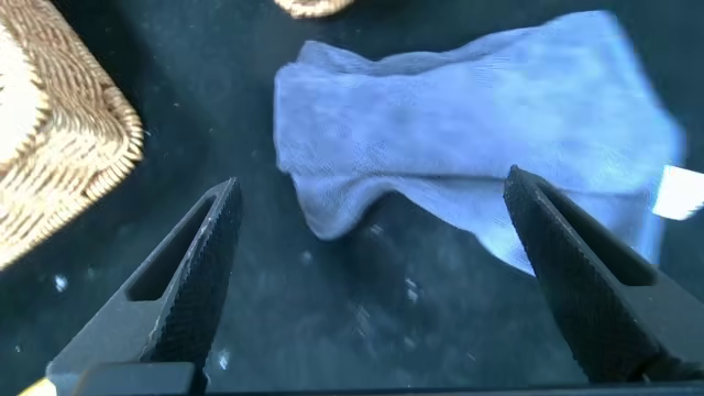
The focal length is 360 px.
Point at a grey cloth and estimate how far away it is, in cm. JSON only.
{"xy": [414, 124], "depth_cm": 14.3}
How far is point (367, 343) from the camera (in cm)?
17.9
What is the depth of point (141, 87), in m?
0.184
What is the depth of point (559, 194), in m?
0.100
